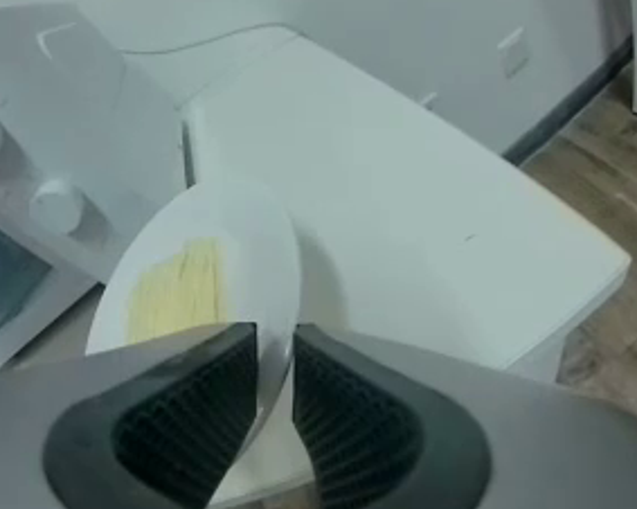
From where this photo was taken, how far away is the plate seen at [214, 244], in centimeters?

It's 15.4cm away.

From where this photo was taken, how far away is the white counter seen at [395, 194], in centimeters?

It's 20.8cm away.

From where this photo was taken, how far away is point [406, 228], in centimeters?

It's 19.3cm away.

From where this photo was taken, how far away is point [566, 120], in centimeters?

It's 95.0cm away.

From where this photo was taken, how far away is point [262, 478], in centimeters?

It's 16.1cm away.

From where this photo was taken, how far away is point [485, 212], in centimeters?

It's 17.1cm away.

